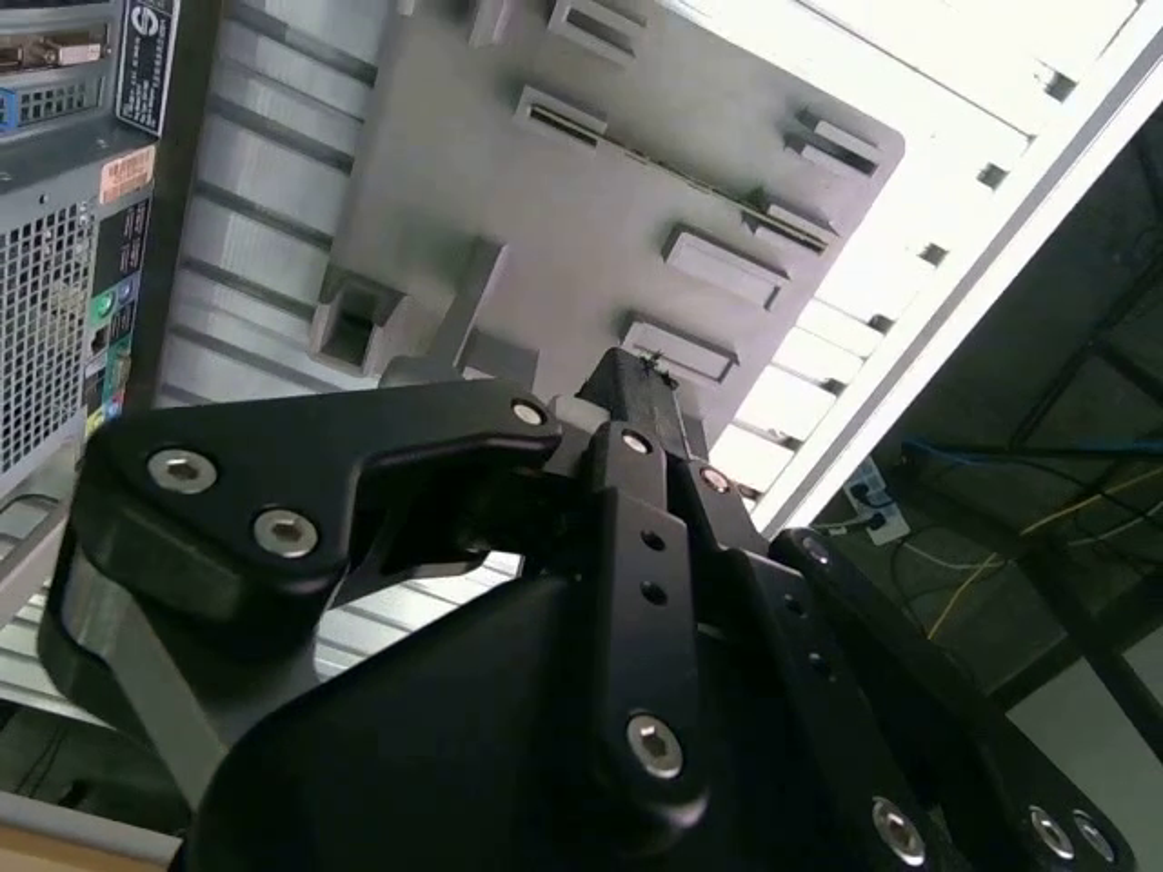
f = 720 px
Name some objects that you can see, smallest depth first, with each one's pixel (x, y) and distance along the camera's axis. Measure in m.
1. gray plastic panel: [582, 162]; 0.313 m
2. white power socket: [894, 527]; 1.428 m

